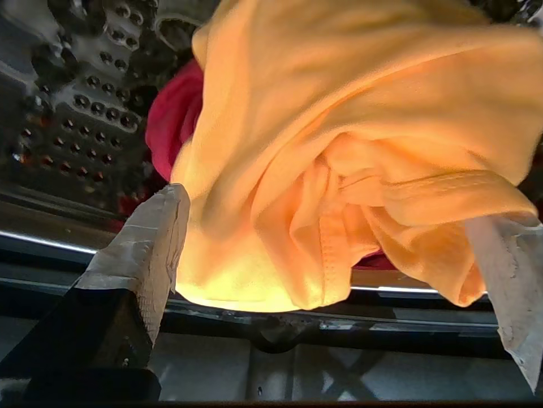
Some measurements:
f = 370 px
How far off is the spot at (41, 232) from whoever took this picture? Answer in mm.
About 173 millimetres from the camera.
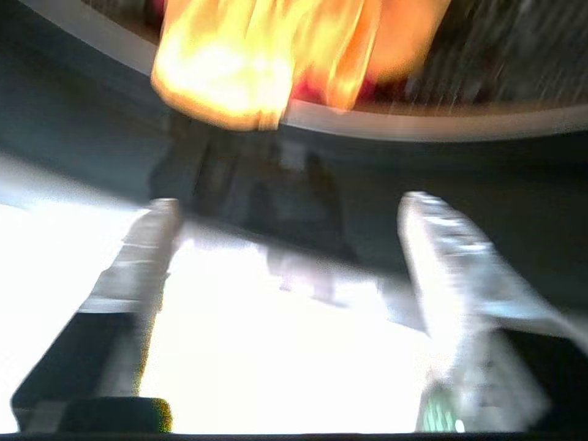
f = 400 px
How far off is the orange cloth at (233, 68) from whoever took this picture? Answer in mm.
About 249 millimetres from the camera.
